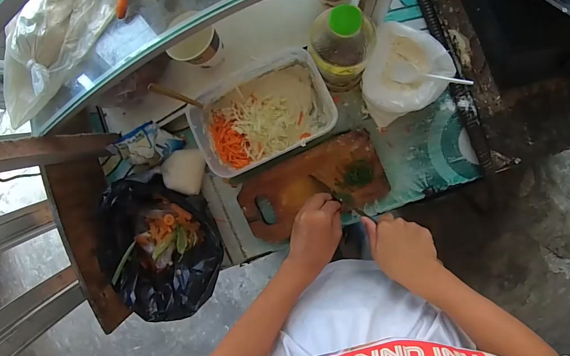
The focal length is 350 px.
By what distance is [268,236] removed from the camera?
0.559 metres

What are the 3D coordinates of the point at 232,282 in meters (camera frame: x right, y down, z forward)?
(-0.222, 0.423, 1.374)

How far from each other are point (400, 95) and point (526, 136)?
0.840ft

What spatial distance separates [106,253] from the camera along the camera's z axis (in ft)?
1.692

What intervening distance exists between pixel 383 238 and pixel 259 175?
0.219 metres

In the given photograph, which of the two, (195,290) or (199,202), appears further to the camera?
(199,202)

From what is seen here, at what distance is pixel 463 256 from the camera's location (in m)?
1.234

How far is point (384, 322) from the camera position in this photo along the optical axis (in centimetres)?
37.4

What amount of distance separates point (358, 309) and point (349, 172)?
8.62 inches

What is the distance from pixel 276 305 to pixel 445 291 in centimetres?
21.4

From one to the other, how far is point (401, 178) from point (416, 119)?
9.9 centimetres

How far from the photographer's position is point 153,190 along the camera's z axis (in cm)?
55.0

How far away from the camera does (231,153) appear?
53.7 centimetres

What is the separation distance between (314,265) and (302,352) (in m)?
0.120

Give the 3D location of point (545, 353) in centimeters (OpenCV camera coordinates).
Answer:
(29.5, 19.4, 27.4)

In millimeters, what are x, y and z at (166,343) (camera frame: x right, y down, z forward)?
(-601, 767, 1469)

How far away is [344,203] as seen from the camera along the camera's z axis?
529 mm

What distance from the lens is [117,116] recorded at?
0.552 metres

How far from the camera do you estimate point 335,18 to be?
0.993 feet
